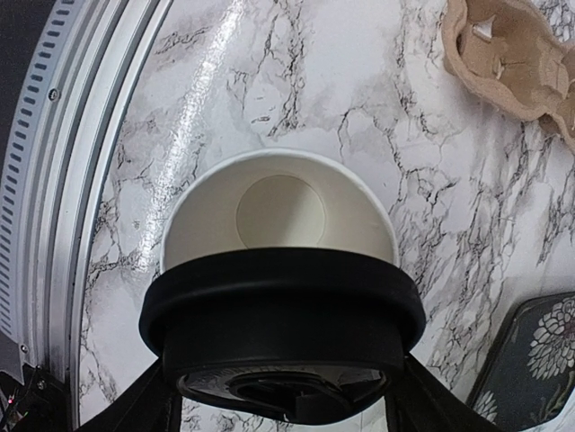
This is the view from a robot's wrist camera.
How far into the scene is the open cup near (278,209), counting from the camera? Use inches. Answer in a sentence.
Along the camera's viewing axis, the open cup near (278,209) is 8.3 inches out.
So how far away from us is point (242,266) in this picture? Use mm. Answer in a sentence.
The camera sees point (242,266) at a depth of 64 millimeters.
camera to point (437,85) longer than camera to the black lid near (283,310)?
yes
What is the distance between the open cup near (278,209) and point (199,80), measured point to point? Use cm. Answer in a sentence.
The distance of the open cup near (278,209) from point (199,80) is about 10.7 centimeters.
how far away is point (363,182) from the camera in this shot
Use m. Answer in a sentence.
In camera coordinates, point (363,182) has a depth of 0.208 meters.
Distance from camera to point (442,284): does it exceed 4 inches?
yes
